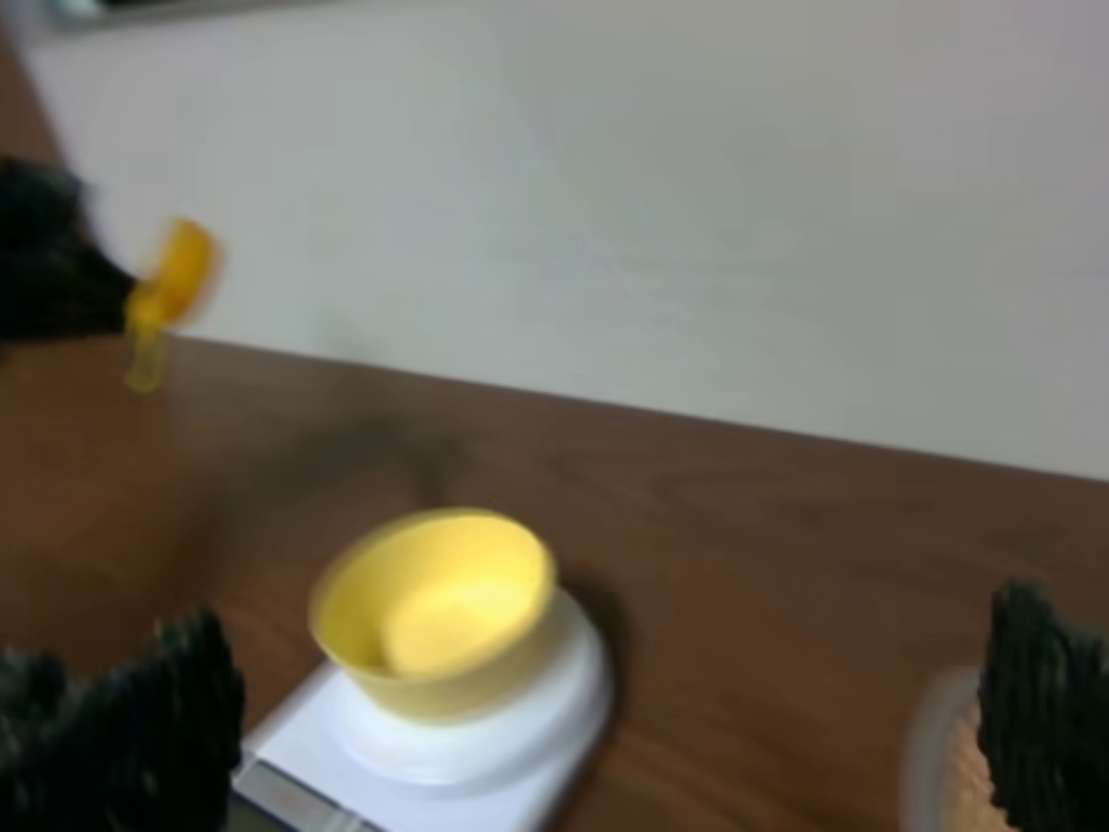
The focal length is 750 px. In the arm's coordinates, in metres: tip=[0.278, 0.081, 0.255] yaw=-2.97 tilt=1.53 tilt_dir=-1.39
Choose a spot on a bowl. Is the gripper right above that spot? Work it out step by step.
Bowl: at (430, 602)
Going straight down, the gripper lands: below the picture
Error right in the picture ≈ -0.119 m
Error up in the picture ≈ 0.259 m
Picture right, in the arm's axes = (cos(yaw), sin(yaw)) = (cos(-2.97), sin(-2.97)) = (-0.985, -0.171)
Picture up, in the arm's axes = (-sin(yaw), cos(yaw)) = (0.171, -0.985)
Move = error right * picture right + error up * picture up = -0.119 * (-0.985, -0.171) + 0.259 * (0.171, -0.985) = (0.162, -0.235) m
Target = tip + move = (0.278, 0.081) + (0.162, -0.235) = (0.440, -0.154) m
Length of the move = sqrt(0.162^2 + (-0.235)^2) = 0.285 m
Lined up (within 0.02 m)? 0.285 >= 0.02, so no
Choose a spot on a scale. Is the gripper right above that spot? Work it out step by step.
Scale: at (350, 770)
Going straight down, the gripper lands: below the picture
Error right in the picture ≈ -0.149 m
Error up in the picture ≈ 0.177 m
Picture right, in the arm's axes = (cos(yaw), sin(yaw)) = (cos(-2.97), sin(-2.97)) = (-0.985, -0.171)
Picture up, in the arm's axes = (-sin(yaw), cos(yaw)) = (0.171, -0.985)
Move = error right * picture right + error up * picture up = -0.149 * (-0.985, -0.171) + 0.177 * (0.171, -0.985) = (0.177, -0.149) m
Target = tip + move = (0.278, 0.081) + (0.177, -0.149) = (0.455, -0.068) m
Length of the move = sqrt(0.177^2 + (-0.149)^2) = 0.231 m
Lined up (within 0.02 m)? 0.231 >= 0.02, so no
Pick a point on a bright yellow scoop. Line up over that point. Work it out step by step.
Bright yellow scoop: at (165, 299)
Going straight down, the gripper lands: below the picture
Error right in the picture ≈ -0.250 m
Error up in the picture ≈ 0.332 m
Picture right, in the arm's axes = (cos(yaw), sin(yaw)) = (cos(-2.97), sin(-2.97)) = (-0.985, -0.171)
Picture up, in the arm's axes = (-sin(yaw), cos(yaw)) = (0.171, -0.985)
Move = error right * picture right + error up * picture up = -0.250 * (-0.985, -0.171) + 0.332 * (0.171, -0.985) = (0.303, -0.284) m
Target = tip + move = (0.278, 0.081) + (0.303, -0.284) = (0.581, -0.203) m
Length of the move = sqrt(0.303^2 + (-0.284)^2) = 0.415 m
Lined up already (within 0.02 m)? 0.415 >= 0.02, so no
